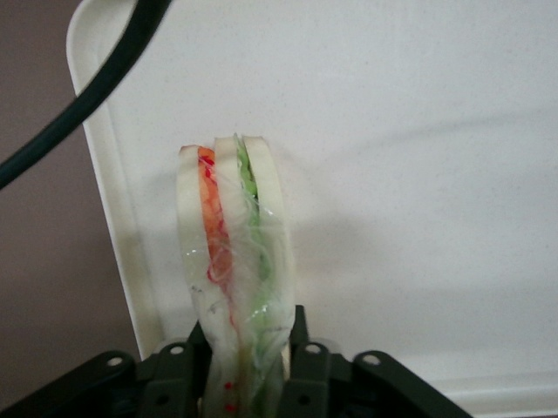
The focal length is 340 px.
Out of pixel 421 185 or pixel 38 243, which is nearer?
pixel 421 185

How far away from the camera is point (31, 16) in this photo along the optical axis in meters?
0.193

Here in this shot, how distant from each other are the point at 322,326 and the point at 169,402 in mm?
131

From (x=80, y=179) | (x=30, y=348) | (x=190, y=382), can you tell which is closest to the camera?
(x=190, y=382)

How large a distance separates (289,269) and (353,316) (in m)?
0.089

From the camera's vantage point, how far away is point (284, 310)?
0.411 feet

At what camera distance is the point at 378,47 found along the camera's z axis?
0.576 feet

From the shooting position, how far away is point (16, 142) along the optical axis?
20.6 cm

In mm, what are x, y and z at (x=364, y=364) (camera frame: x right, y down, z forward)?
(26, 48, 106)

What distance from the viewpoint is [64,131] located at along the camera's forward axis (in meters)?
0.196

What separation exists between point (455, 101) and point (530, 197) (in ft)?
0.216

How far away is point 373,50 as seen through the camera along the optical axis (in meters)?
0.176

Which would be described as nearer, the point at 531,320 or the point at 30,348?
the point at 531,320

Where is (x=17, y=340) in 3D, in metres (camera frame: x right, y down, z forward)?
(-0.180, 0.086, 0.230)

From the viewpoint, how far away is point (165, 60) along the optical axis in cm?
18.6

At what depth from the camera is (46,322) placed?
22.5cm

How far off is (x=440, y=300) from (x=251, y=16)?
18.9cm

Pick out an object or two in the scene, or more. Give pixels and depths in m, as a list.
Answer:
- sandwich (234,262): 0.128 m
- tray (418,174): 0.184 m
